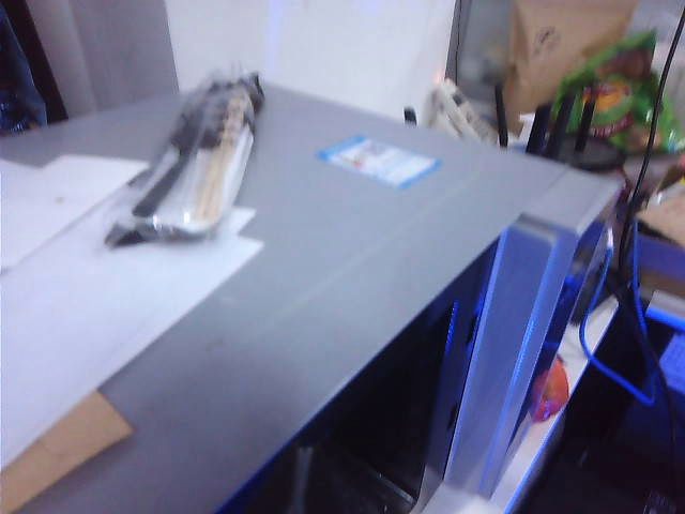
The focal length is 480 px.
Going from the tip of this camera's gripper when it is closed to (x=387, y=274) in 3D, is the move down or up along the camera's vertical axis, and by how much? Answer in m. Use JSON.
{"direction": "up", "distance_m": 0.031}

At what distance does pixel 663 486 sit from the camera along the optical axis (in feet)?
2.192

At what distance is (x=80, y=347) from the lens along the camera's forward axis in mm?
157

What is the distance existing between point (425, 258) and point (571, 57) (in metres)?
0.800

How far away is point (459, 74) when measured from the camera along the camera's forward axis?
1126 mm

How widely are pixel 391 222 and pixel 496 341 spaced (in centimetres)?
10.8

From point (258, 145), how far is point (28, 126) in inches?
10.64

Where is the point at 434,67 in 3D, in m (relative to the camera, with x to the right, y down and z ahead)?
(0.156, -0.359, 0.922)

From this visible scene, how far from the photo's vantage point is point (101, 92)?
608mm

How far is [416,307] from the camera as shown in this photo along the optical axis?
7.31 inches

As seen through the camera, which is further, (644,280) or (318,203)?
(644,280)

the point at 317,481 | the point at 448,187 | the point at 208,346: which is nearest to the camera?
the point at 317,481

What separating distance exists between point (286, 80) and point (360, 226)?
0.462 meters

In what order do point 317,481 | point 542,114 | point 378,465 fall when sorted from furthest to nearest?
point 542,114, point 378,465, point 317,481

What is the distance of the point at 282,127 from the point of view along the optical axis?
1.088 feet

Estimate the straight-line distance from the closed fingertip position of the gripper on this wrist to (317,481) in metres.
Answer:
0.013

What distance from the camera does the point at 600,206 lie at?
0.871ft

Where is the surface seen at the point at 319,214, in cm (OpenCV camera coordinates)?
(-1.6, -2.1, 23.7)

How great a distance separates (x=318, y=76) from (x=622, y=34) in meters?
0.513

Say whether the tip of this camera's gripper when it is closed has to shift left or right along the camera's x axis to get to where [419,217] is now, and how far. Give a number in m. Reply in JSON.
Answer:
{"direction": "right", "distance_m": 0.043}

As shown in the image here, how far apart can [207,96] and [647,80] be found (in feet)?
2.406

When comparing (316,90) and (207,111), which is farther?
(316,90)

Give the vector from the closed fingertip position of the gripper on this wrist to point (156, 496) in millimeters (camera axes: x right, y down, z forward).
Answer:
(-39, 21, 26)

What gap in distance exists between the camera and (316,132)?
32.7 cm

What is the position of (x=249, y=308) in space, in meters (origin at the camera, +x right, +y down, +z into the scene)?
(-0.037, 0.019, 0.179)

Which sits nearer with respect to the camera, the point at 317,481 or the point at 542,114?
the point at 317,481

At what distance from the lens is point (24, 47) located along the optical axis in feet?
1.386
